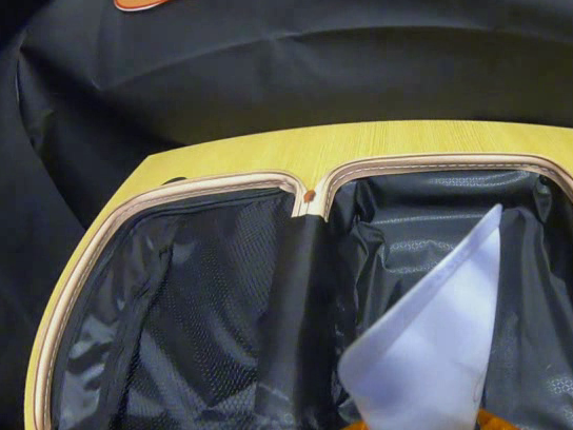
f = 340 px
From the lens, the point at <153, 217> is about 0.355 metres away.
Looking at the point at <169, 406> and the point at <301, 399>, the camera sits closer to the point at <301, 399>.
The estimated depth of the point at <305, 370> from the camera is 0.155 metres.
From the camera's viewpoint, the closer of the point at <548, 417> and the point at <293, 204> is the point at <548, 417>.
